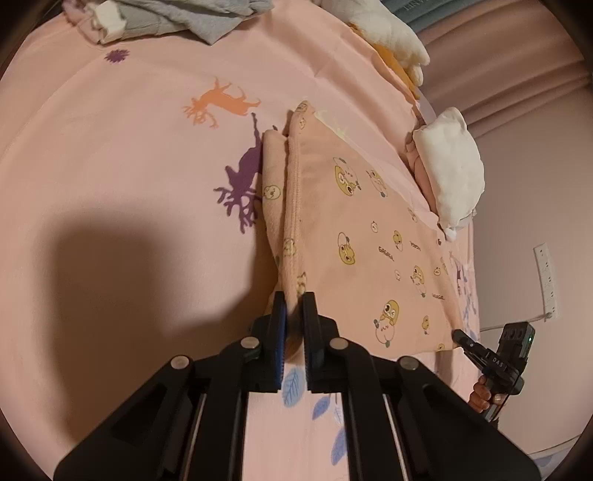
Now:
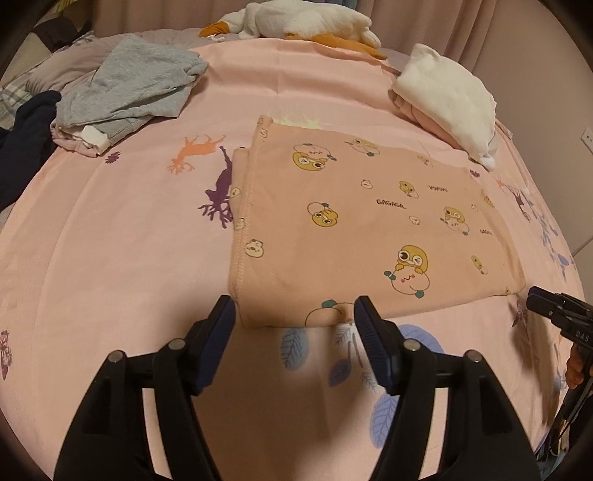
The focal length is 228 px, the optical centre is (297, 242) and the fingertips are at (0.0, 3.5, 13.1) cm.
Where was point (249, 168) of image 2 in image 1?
[293, 166]
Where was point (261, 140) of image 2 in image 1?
[298, 131]
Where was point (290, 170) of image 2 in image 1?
[331, 186]
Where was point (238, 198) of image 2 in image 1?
[278, 203]
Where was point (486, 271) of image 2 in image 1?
[429, 331]
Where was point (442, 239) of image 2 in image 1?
[409, 297]
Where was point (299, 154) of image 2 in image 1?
[339, 169]
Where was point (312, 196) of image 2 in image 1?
[341, 224]
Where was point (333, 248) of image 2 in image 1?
[345, 288]
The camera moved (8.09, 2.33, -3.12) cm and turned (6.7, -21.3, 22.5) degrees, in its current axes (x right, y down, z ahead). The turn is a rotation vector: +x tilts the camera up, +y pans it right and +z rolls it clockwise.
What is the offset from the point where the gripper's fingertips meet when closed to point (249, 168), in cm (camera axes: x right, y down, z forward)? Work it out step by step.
In image 1: (293, 166)
Lens distortion: small
With the camera's turn undone = (293, 166) rotated by (-6.7, 21.3, -22.5) degrees = (353, 182)
Disparity in x = 353 - 249 = 104 px
Pixels from centre = 353 - 297 = 56 px
Depth = (focal length * move right - pixels from centre * move ahead) / disparity = (228 * 8.09 - 56 * (-3.12)) / 104 = (1844.52 - (-174.72)) / 104 = 2019.24 / 104 = 19.4 cm
Right of the camera ~ -4.3 cm
Down from the camera ~ -6.6 cm
Offset = (right, down, depth) - fingertips = (-4.3, -6.6, 19.4) - (0.0, 3.5, 13.1) = (-4.3, -10.1, 6.3) cm
Is that point where the fingertips would close? no
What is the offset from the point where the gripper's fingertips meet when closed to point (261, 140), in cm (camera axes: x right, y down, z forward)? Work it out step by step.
In image 1: (298, 131)
Lens distortion: small
With the camera's turn undone = (298, 131) rotated by (-6.7, 21.3, -22.5) degrees = (344, 150)
Disparity in x = 344 - 261 = 83 px
Pixels from centre = 344 - 297 = 47 px
Depth = (focal length * move right - pixels from centre * move ahead) / disparity = (228 * 8.09 - 47 * (-3.12)) / 83 = (1844.52 - (-146.64)) / 83 = 1991.16 / 83 = 24.0 cm
Right of the camera ~ -4.1 cm
Down from the camera ~ -11.6 cm
Offset = (right, down, depth) - fingertips = (-4.1, -11.6, 24.0) - (0.0, 3.5, 13.1) = (-4.1, -15.1, 10.9) cm
Is that point where the fingertips would close? no
